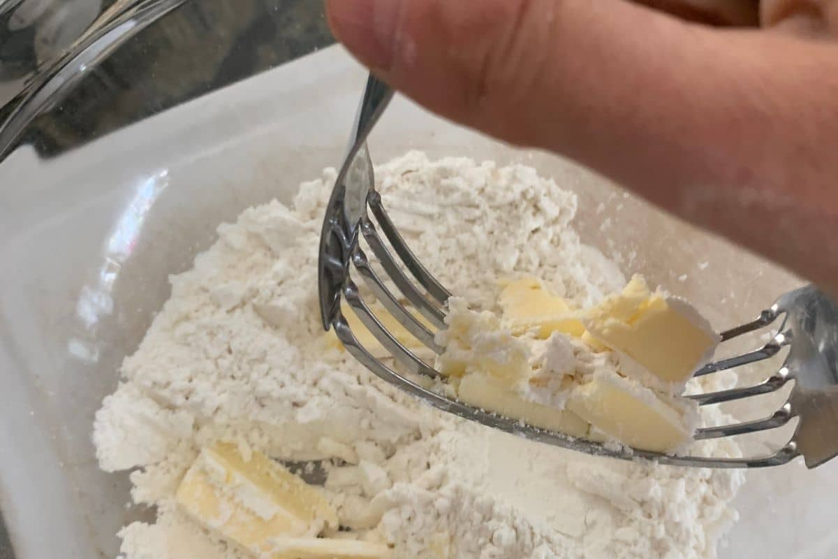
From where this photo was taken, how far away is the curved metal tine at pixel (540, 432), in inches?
7.2 in
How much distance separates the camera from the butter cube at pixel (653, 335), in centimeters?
17.1 cm
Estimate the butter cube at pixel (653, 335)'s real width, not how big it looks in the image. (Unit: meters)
0.023 m
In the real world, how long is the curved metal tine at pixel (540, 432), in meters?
0.093 m
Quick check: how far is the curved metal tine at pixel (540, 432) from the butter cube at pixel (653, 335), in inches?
1.2 in
